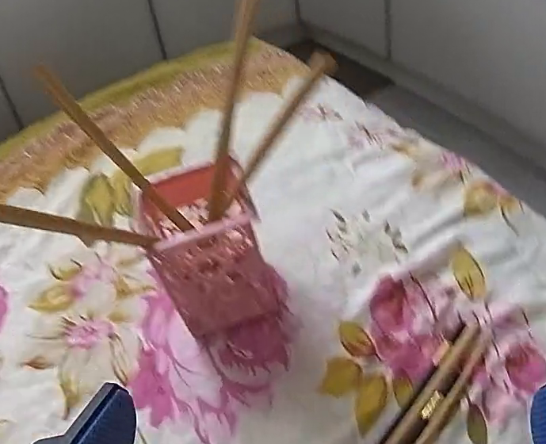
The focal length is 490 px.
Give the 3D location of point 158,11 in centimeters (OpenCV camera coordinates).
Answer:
(-29.6, -52.1, 111.5)

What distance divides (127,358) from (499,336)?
27.6cm

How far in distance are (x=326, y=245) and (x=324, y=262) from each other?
1.9 cm

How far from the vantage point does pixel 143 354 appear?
1.161 feet

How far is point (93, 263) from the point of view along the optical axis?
1.420ft

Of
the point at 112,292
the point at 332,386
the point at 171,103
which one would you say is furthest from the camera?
the point at 171,103

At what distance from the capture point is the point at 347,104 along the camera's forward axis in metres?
0.548

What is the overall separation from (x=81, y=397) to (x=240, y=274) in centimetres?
15.8

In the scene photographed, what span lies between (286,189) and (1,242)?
31.4 cm

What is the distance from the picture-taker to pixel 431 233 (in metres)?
0.387

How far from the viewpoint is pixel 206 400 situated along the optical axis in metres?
0.318

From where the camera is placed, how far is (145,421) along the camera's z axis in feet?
1.029

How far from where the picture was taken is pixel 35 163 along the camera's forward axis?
0.560m

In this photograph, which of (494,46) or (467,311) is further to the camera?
(494,46)

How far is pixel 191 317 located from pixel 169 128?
0.302 metres

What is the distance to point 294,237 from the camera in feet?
1.359

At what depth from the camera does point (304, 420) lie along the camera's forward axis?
295 mm

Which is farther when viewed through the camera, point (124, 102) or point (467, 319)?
point (124, 102)

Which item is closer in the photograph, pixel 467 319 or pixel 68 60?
pixel 467 319

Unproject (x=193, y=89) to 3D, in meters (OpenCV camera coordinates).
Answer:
(-0.107, -0.175, 0.629)

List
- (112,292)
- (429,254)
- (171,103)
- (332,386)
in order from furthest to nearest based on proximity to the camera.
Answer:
(171,103), (112,292), (429,254), (332,386)

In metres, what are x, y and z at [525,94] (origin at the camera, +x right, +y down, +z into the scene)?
(0.441, -0.235, 0.769)

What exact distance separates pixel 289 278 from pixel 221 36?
104.0 cm
